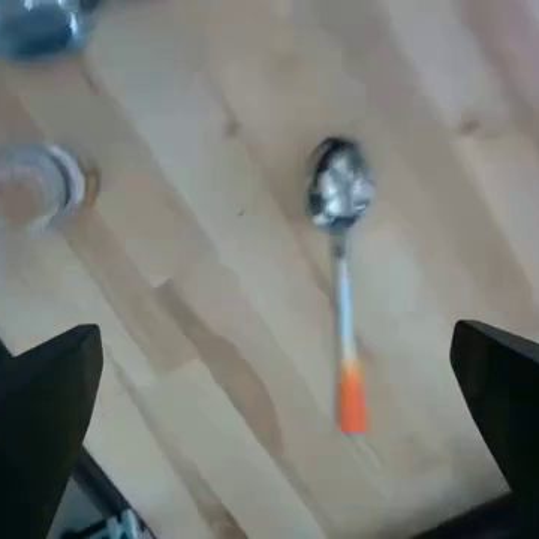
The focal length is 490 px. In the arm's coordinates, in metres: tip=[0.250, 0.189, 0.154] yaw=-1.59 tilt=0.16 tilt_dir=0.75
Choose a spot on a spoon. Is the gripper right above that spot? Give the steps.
Spoon: at (340, 186)
Going straight down, the gripper lands at: (296, 226)
Offset right in the picture ≈ 0.023 m
Offset up in the picture ≈ 0.022 m
Picture right, in the arm's axes = (cos(yaw), sin(yaw)) = (cos(-1.59), sin(-1.59)) = (-0.019, -1.000)
Picture up, in the arm's axes = (-sin(yaw), cos(yaw)) = (1.000, -0.019)
Move = offset right × picture right + offset up × picture up = 0.023 × (-0.019, -1.000) + 0.022 × (1.000, -0.019) = (0.022, -0.023) m
Target = tip + move = (0.250, 0.189) + (0.022, -0.023) = (0.272, 0.166) m
Length of the move = √(0.022² + (-0.023)²) = 0.032 m
Lined up (within 0.02 m)? 0.032 ≥ 0.02, so no
